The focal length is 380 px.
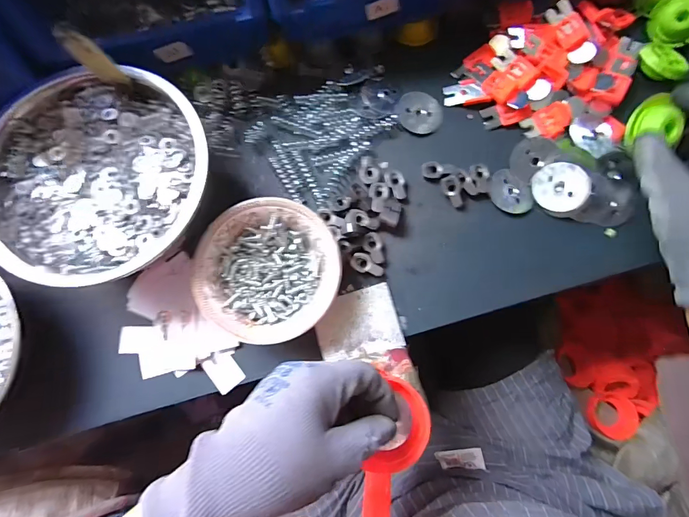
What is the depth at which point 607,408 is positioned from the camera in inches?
23.80

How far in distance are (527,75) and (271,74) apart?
257 millimetres

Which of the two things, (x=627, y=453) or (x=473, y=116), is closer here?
(x=473, y=116)

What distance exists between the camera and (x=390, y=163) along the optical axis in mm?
374

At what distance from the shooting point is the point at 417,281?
365mm

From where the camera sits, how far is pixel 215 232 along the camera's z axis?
1.087 ft

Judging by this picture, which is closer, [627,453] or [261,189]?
[261,189]

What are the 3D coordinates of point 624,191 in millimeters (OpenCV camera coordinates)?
(267, -64, 348)

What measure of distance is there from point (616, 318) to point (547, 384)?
0.333 m

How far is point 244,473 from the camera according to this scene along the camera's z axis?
0.190 meters

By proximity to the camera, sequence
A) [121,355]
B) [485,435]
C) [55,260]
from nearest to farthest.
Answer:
[55,260], [121,355], [485,435]

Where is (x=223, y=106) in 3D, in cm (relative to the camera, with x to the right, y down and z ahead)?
(-12.2, -15.4, 38.5)

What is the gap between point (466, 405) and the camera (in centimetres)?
45.8

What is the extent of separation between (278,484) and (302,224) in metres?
0.205

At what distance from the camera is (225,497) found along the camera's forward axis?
0.184 m

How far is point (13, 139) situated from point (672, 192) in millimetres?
533

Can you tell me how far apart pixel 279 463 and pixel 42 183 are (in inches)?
12.27

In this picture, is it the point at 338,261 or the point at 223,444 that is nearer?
the point at 223,444

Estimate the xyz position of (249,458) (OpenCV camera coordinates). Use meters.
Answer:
(-0.048, 0.101, 0.193)

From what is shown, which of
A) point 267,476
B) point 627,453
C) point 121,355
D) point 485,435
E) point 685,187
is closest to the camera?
point 267,476

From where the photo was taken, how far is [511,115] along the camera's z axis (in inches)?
14.45

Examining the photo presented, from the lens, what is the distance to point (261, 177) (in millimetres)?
382

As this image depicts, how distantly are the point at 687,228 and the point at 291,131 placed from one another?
0.345 metres
